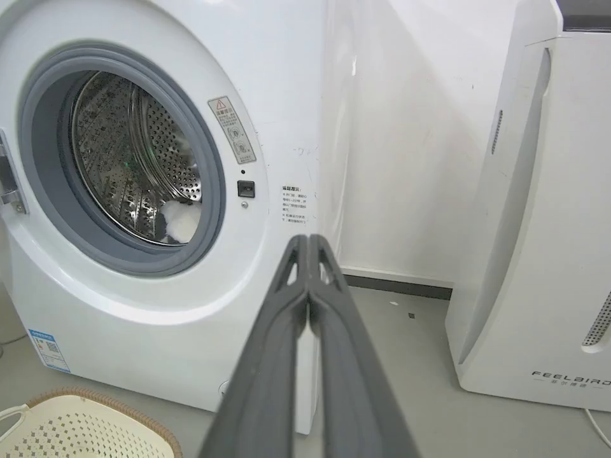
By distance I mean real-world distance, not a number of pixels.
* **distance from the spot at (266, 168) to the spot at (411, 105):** 56.3 centimeters
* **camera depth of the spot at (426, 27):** 70.4 centimeters
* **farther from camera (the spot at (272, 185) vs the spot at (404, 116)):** the spot at (404, 116)
